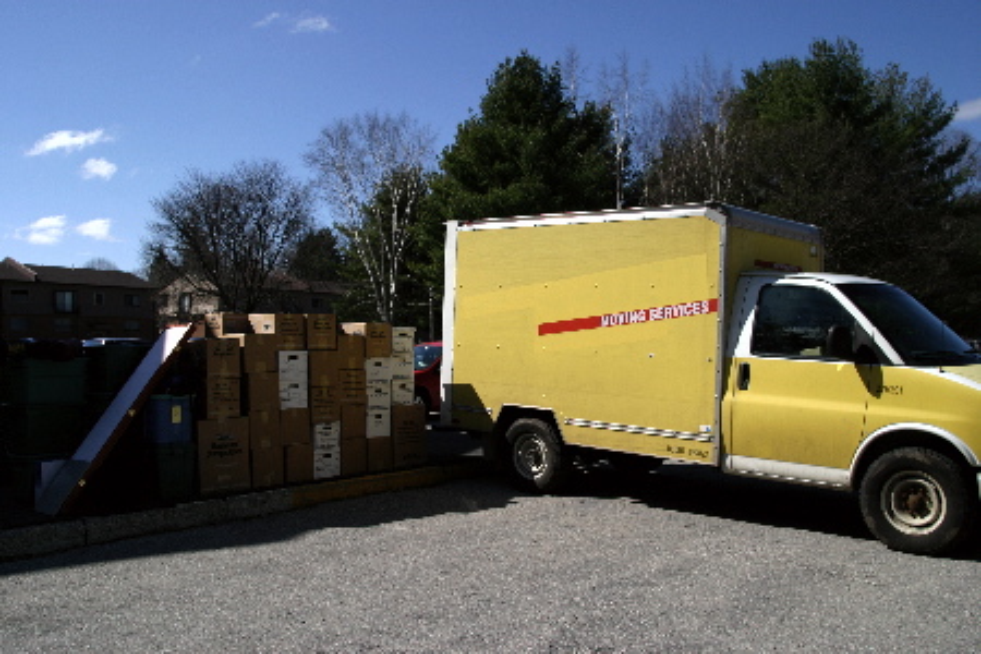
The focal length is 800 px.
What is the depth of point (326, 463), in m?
8.438
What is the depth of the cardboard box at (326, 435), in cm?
845.3
